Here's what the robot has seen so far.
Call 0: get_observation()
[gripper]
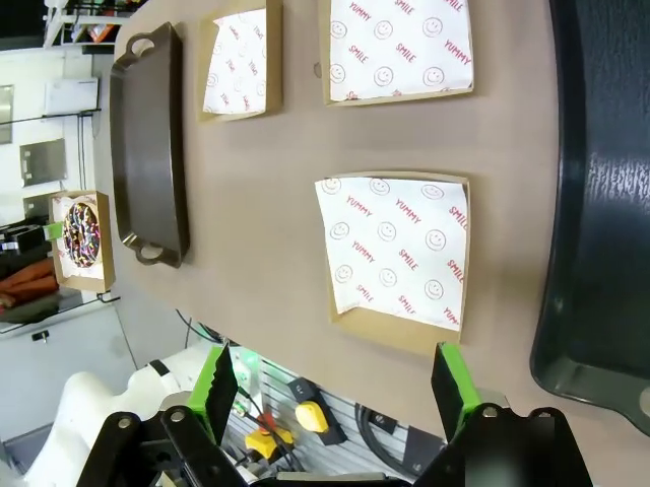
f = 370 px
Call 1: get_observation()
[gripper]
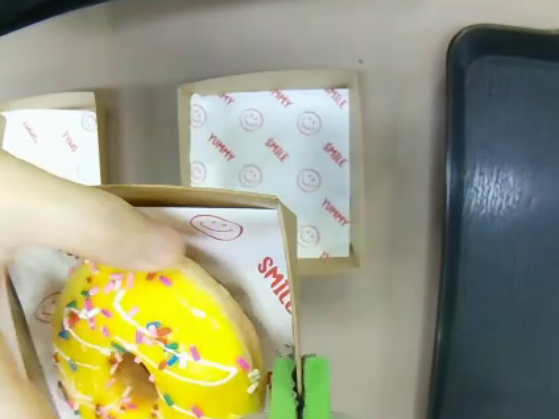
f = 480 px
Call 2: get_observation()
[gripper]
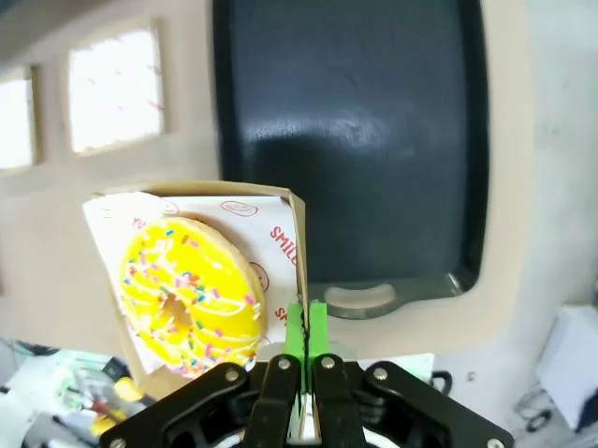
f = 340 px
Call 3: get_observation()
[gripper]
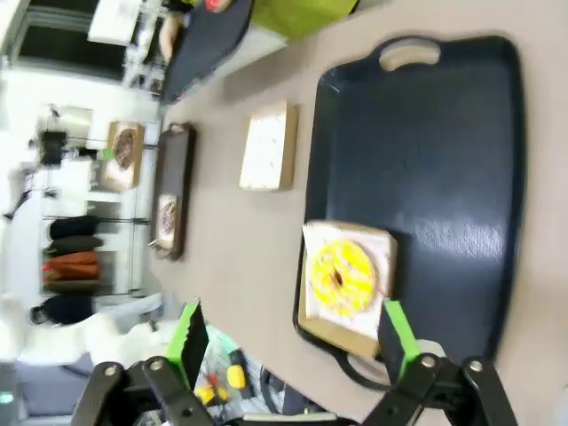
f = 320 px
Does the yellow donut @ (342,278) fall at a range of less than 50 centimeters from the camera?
Yes.

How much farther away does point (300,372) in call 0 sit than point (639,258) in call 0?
Depth difference is 26.2 centimeters.

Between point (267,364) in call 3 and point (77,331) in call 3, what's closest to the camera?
The closer one is point (267,364) in call 3.

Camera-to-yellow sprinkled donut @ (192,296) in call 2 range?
The camera is 15.4 centimeters from the yellow sprinkled donut @ (192,296) in call 2.

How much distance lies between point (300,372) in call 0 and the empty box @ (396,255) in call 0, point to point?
Straight line: 22.1 centimeters.

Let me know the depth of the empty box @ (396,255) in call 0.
The camera is 32.2 centimeters from the empty box @ (396,255) in call 0.

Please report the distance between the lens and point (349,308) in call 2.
Point (349,308) in call 2 sits about 38.3 centimeters away.

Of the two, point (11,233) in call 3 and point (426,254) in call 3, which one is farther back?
point (11,233) in call 3

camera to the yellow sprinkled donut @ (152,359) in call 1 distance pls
Depth: 15.0 centimeters.

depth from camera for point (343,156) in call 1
I'd estimate 35.8 centimeters.

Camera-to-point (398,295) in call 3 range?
35.5 centimeters, roughly.

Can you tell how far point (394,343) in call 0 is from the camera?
The camera is 31.3 centimeters from point (394,343) in call 0.

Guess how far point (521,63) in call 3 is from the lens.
Looks like 22.2 centimeters.

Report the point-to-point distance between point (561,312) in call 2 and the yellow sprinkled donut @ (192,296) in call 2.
I get 197.5 centimeters.

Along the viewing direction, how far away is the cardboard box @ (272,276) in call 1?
Roughly 15.3 centimeters from the viewpoint.

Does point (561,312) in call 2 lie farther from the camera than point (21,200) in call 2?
Yes.

